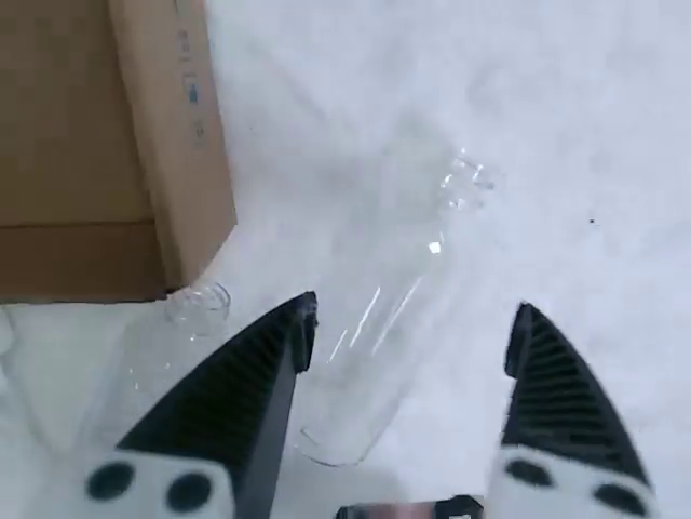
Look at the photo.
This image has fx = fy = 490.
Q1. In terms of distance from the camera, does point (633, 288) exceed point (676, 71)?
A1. Yes

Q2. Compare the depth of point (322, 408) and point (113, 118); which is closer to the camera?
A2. Point (113, 118), it seems.

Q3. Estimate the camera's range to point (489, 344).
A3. It's 0.190 meters away.

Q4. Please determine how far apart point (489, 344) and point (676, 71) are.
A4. 0.110 meters or so.

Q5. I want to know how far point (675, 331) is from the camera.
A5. The camera is 0.184 meters from point (675, 331).

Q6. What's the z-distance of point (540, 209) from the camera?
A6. Roughly 0.170 meters.

